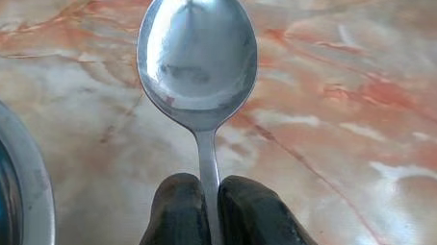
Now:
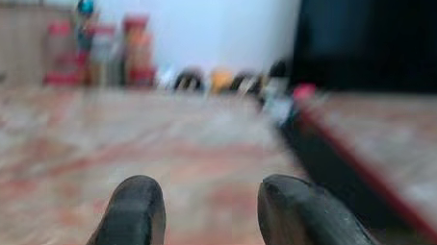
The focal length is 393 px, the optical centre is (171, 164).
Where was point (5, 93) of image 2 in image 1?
out of view
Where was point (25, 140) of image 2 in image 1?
out of view
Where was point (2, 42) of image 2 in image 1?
out of view
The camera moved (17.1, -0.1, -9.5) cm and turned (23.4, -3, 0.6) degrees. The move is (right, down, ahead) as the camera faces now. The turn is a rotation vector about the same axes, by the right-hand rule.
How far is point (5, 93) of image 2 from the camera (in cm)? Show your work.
In image 1: out of view, so can't triangulate
Depth ≈ 79.4 cm
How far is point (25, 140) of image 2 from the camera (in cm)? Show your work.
In image 1: out of view, so can't triangulate
Depth ≈ 50.1 cm
